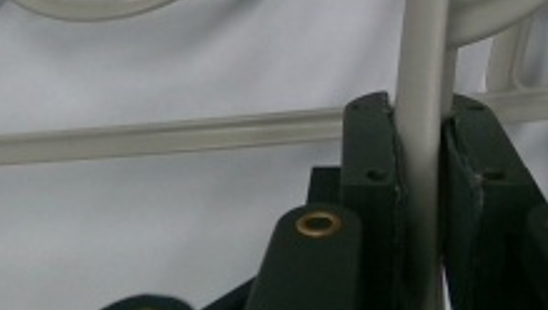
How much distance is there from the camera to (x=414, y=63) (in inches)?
3.61

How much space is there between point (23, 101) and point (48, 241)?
61mm

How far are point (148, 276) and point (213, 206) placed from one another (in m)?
0.03

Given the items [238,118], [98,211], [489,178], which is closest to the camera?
[489,178]

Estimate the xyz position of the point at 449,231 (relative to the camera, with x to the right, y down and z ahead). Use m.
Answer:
(0.029, 0.013, 0.087)

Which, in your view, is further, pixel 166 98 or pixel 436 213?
pixel 166 98

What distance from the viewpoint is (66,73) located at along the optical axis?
9.36 inches

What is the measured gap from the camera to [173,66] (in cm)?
22.3

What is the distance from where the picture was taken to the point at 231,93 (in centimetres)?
21.2

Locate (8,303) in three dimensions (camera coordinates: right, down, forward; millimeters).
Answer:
(-95, 53, 219)

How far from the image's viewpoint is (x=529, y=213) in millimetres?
72

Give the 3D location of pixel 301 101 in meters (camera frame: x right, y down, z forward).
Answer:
(0.011, -0.020, 0.202)

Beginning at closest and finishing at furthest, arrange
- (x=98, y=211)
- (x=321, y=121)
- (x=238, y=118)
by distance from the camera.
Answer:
(x=321, y=121), (x=238, y=118), (x=98, y=211)

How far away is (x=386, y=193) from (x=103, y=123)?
170 millimetres

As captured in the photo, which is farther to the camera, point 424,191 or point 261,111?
point 261,111

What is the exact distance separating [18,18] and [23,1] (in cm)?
3.3

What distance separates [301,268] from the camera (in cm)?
6.7

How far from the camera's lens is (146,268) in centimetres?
20.5

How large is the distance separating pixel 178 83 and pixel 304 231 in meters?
0.16

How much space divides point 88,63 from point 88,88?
1.1cm

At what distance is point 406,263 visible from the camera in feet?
0.29

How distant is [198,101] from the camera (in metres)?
0.21
